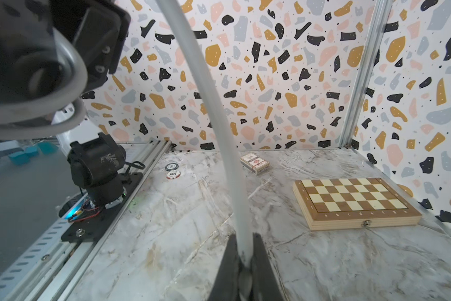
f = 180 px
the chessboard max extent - 10 inches.
